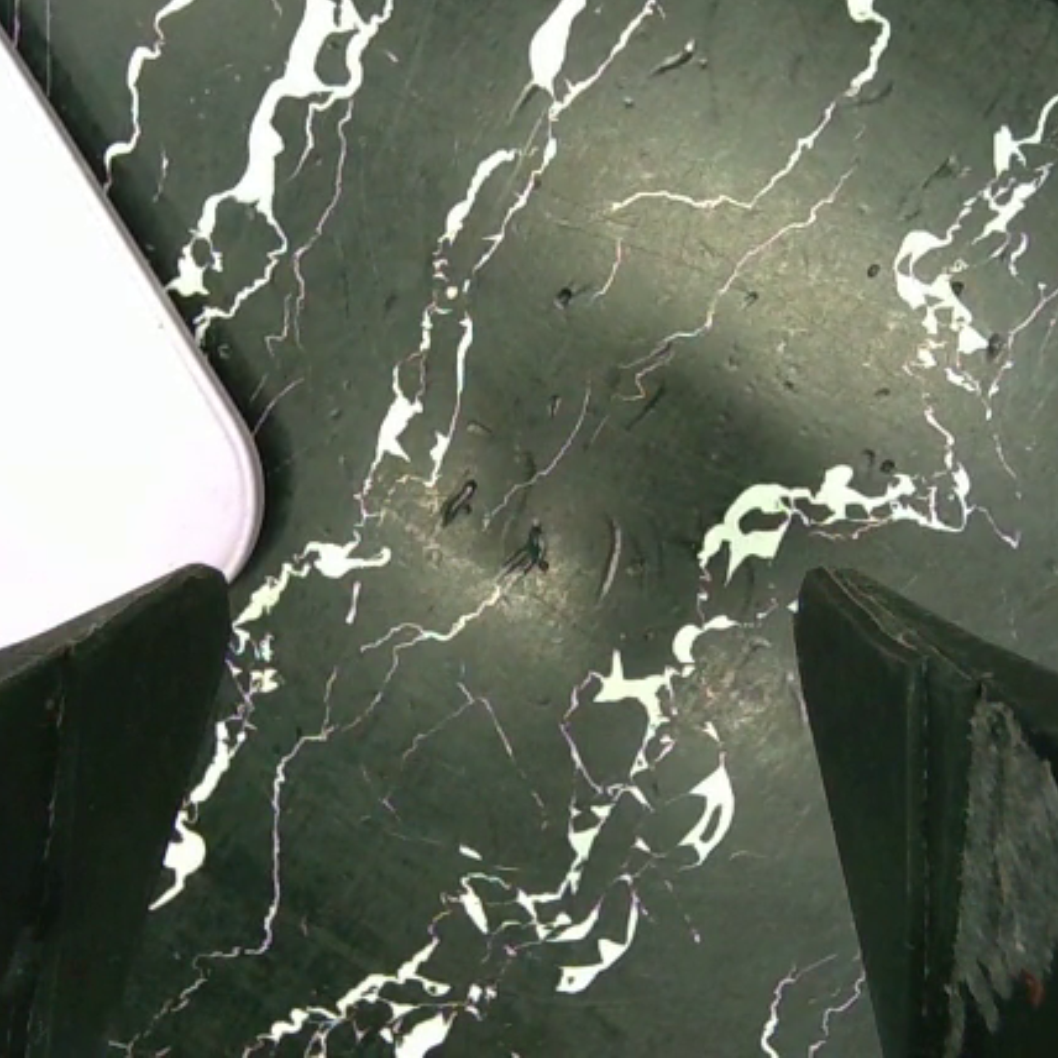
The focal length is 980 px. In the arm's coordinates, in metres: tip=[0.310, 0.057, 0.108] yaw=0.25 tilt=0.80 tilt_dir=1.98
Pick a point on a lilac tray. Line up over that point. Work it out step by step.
Lilac tray: at (8, 441)
Spot straight below the gripper: (580, 505)
Error right in the image ≈ -0.153 m
Error up in the image ≈ 0.015 m
Image right, in the arm's axes = (cos(yaw), sin(yaw)) = (cos(0.25), sin(0.25)) = (0.969, 0.247)
Image up, in the arm's axes = (-sin(yaw), cos(yaw)) = (-0.247, 0.969)
Move = error right · image right + error up · image up = -0.153 · (0.969, 0.247) + 0.015 · (-0.247, 0.969) = (-0.152, -0.023) m
Goal = tip + move = (0.310, 0.057) + (-0.152, -0.023) = (0.158, 0.034) m
Distance to move = √((-0.152)² + (-0.023)²) = 0.154 m
Lined up to begin with (within 0.02 m)? 0.154 ≥ 0.02, so no
